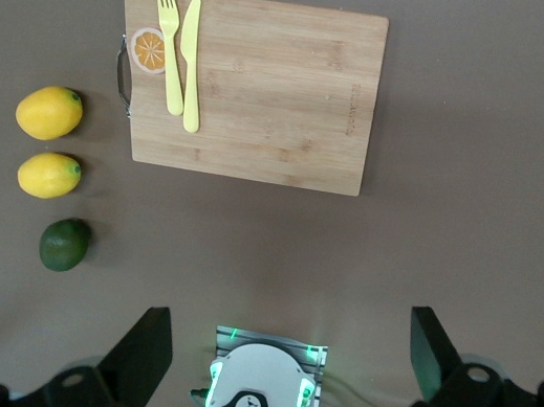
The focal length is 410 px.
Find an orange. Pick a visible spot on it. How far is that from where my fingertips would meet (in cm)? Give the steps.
Where the fingertips would meet: at (292, 315), depth: about 16.4 cm
Orange: at (148, 45), depth: about 51.8 cm
Ahead = object depth - fingertip depth = 51.8 - 16.4 = 35.4 cm
Right of the fingertips: about -20.7 cm
Down from the fingertips: about -21.2 cm
Total distance = sqrt(ahead^2 + right^2 + down^2) = sqrt(35.4^2 + (-20.7)^2 + (-21.2)^2) = 46.2 cm
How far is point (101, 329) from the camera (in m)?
0.73
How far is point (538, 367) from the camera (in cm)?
65.2
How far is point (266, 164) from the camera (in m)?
0.56
